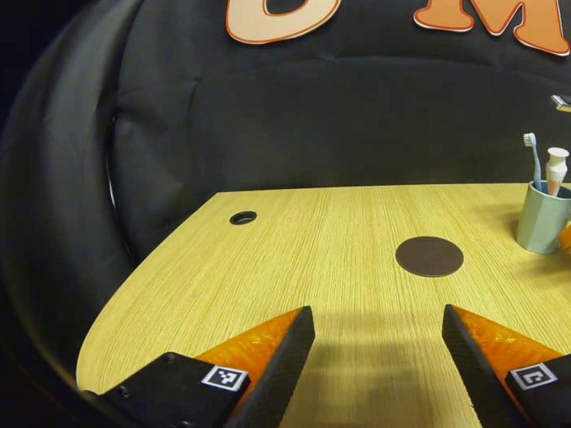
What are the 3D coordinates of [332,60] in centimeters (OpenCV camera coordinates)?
(6.6, -35.7, 44.0)

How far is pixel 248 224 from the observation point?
1.550ft

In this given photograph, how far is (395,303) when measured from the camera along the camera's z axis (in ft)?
0.79

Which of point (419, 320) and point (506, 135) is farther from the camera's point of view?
point (506, 135)

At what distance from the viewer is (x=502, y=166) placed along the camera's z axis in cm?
44.7

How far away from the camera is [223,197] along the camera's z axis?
62.0cm

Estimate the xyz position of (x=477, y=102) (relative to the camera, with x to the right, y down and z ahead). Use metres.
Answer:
(0.389, -0.283, 0.388)

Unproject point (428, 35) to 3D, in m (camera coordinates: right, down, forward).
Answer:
(0.243, -0.417, 0.340)

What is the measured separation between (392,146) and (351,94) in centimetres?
16.0

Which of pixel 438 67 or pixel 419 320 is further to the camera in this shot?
pixel 438 67

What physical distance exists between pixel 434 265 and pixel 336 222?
0.608ft

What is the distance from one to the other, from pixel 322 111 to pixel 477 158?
1.253ft

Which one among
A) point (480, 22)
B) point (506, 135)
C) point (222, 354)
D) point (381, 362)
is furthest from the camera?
point (506, 135)

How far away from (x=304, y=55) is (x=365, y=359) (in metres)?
0.58

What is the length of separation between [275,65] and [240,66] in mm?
86

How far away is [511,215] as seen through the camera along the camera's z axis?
0.32 meters

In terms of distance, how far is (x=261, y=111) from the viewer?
541mm

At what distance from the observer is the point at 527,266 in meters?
0.21

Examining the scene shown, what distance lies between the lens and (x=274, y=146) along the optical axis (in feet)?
1.90

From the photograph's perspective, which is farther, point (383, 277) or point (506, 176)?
point (506, 176)

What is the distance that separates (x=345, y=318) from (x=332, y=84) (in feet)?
1.59

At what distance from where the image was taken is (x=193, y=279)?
1.149 ft

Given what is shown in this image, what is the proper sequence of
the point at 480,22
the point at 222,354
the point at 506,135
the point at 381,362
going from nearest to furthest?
1. the point at 222,354
2. the point at 381,362
3. the point at 480,22
4. the point at 506,135
